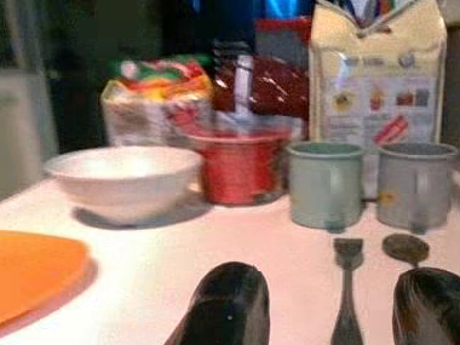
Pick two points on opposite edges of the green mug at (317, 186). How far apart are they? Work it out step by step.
Real span ≈ 7.4 cm
Endpoints: (289, 186), (361, 186)
Apparent span = 361 − 289 = 72 px
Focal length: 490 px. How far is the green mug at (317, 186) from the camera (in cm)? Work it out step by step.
Depth = focal length × real span ÷ apparent span = 490 × 7.4 ÷ 72 = 50.4 cm
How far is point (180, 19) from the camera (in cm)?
74.7
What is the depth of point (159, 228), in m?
0.506
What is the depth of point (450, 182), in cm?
49.7
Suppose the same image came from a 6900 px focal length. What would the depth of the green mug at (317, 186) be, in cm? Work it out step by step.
Depth = focal length × real span ÷ apparent span = 6900 × 7.4 ÷ 72 = 709.2 cm
